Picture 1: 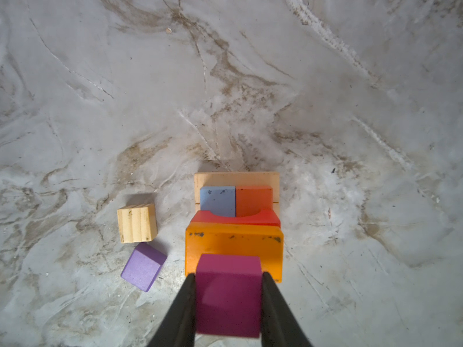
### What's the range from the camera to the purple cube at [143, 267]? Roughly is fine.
178 millimetres.

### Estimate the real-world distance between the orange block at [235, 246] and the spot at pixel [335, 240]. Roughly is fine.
125 millimetres.

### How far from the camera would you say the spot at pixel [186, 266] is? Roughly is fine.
115 millimetres.

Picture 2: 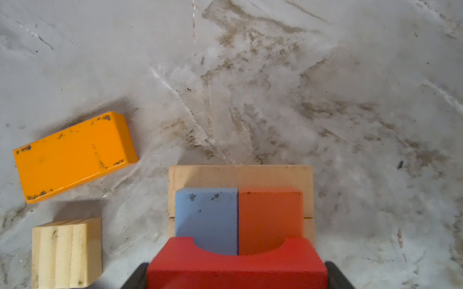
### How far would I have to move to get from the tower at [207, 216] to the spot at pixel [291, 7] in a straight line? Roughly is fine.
122 millimetres.

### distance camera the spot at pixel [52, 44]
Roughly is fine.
157 millimetres.

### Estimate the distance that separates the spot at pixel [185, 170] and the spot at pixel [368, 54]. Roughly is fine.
122 millimetres.

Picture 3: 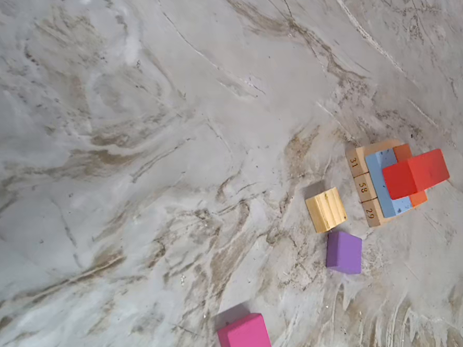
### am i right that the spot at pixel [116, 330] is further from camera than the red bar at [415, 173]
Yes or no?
No.

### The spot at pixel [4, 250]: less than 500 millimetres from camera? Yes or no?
Yes.

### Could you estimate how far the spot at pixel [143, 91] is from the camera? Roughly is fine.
267 millimetres.

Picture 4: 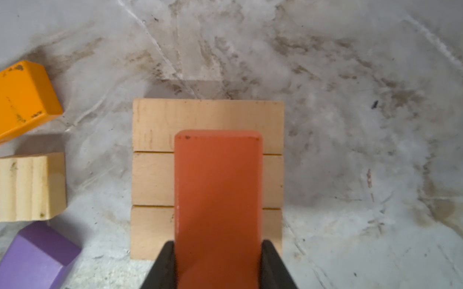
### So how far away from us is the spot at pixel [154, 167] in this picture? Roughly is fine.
123 millimetres.

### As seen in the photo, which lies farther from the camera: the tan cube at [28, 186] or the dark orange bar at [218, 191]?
The tan cube.

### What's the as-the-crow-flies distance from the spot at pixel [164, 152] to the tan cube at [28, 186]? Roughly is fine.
69 millimetres.

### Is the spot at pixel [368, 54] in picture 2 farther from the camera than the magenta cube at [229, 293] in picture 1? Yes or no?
Yes.

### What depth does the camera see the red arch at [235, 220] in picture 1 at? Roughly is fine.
132 millimetres.

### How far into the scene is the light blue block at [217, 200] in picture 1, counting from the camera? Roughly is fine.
157 millimetres.

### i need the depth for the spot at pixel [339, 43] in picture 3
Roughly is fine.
395 millimetres.

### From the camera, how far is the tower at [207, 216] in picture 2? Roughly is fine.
119 millimetres.

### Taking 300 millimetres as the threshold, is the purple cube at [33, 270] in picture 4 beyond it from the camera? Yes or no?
No.

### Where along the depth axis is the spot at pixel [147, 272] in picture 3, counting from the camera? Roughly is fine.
234 millimetres.

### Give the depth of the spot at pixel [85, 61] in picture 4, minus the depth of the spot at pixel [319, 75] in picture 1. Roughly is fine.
-46 millimetres.

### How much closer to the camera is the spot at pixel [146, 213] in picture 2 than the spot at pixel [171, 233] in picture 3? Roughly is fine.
97 millimetres.

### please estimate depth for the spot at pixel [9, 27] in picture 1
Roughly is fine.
177 millimetres.

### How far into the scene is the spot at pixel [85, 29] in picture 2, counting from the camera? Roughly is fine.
157 millimetres.

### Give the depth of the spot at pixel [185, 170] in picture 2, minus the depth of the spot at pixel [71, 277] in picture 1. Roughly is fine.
-60 millimetres.

